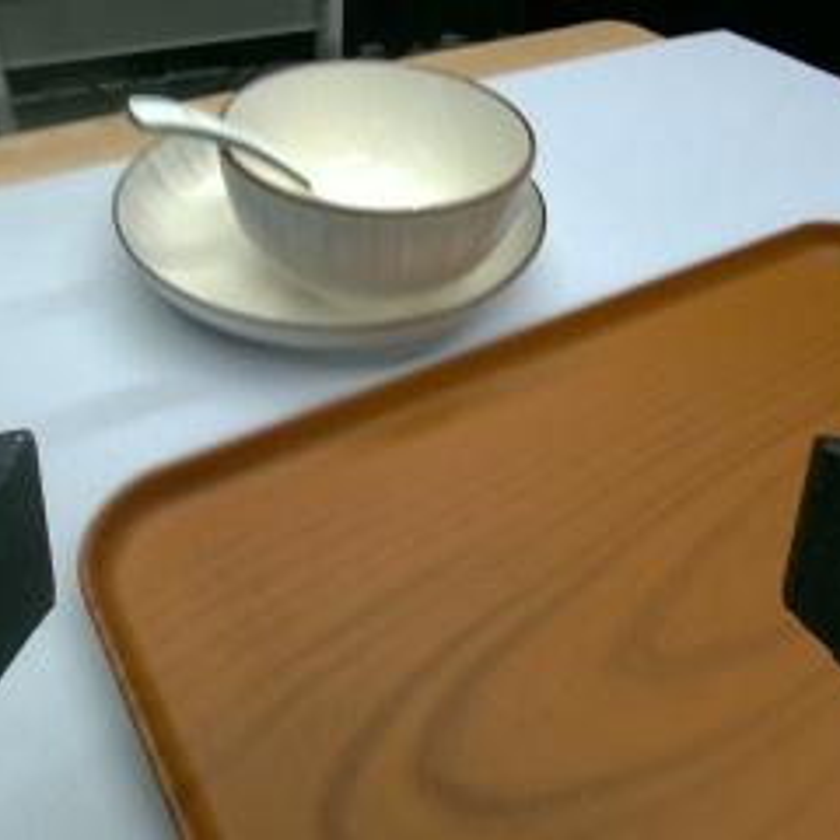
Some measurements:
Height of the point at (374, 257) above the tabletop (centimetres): 5.4
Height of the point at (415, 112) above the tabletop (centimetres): 6.1
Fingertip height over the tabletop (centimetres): 11.0
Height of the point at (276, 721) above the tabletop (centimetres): 0.0
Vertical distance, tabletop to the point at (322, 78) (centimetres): 7.0
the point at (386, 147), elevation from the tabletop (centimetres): 4.9
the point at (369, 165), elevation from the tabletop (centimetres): 4.3
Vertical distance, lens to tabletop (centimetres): 19.7
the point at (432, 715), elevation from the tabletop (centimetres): 0.0
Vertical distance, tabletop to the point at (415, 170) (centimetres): 4.3
